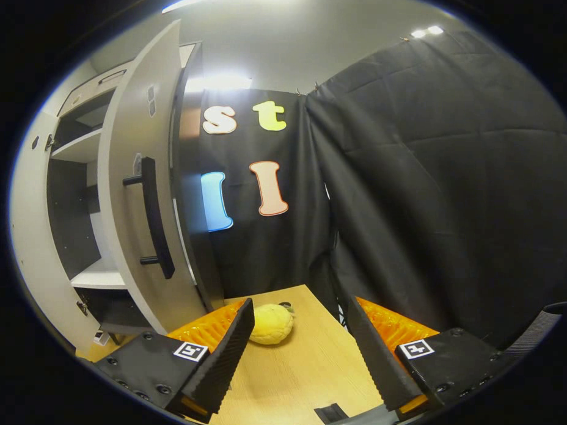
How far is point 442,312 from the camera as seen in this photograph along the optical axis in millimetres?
459

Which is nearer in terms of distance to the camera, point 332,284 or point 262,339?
point 262,339

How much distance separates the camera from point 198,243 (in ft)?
1.546

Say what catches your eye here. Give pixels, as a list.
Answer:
- table [299,373]

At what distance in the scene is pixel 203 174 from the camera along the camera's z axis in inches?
32.49

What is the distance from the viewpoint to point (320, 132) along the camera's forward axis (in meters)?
1.033

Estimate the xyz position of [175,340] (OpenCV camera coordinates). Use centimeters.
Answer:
(-5.7, 7.2, 6.7)

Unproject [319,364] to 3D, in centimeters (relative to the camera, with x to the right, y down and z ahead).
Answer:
(9.2, 50.3, 39.6)

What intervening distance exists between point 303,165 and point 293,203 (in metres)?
0.250

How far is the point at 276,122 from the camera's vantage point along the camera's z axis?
41.04 inches

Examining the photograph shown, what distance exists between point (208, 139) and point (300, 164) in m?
0.524

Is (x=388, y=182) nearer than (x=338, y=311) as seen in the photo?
Yes

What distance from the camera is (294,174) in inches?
41.76

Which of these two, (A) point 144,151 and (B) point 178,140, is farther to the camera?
(B) point 178,140

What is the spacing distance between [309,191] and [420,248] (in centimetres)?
66.2

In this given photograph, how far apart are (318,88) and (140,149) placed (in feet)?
3.851

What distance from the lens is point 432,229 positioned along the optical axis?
0.525m

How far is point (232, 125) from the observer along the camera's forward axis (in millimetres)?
922
